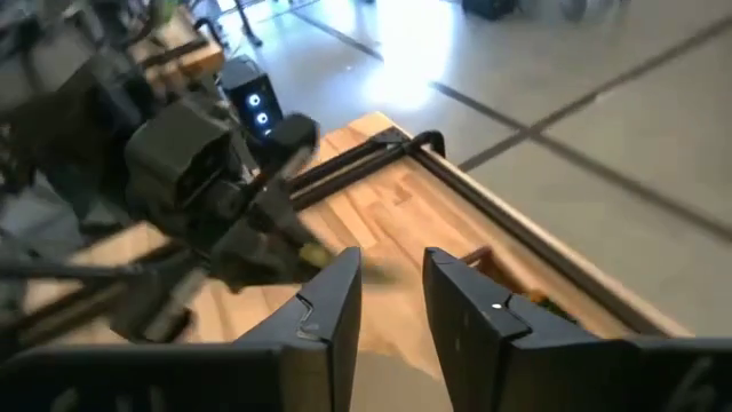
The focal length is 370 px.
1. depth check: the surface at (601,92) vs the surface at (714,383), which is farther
the surface at (601,92)
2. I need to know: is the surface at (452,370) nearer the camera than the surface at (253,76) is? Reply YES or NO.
YES
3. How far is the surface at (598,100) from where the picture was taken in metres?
2.10 meters
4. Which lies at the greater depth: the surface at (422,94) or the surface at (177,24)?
the surface at (422,94)
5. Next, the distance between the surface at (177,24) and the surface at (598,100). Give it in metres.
2.22 meters
